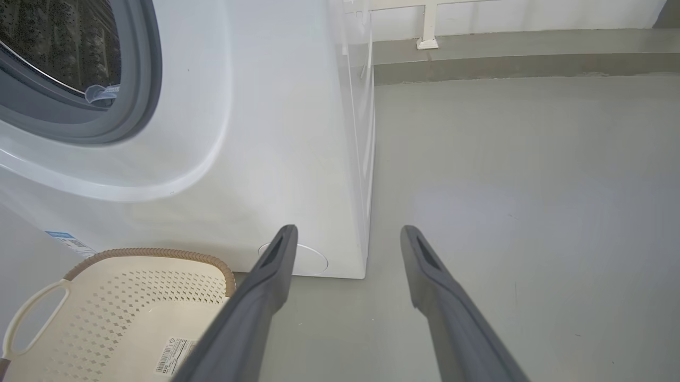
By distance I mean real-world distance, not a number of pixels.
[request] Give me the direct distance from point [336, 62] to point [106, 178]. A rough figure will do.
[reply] 35 cm
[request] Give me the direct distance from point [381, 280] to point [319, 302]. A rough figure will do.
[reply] 11 cm
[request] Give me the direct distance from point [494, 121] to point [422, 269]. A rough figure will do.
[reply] 75 cm
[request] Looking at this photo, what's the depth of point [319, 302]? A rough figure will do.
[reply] 44 cm
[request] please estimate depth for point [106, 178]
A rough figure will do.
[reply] 34 cm
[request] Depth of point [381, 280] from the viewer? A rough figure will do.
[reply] 45 cm
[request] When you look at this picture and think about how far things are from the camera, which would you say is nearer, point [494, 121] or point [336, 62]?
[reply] point [336, 62]
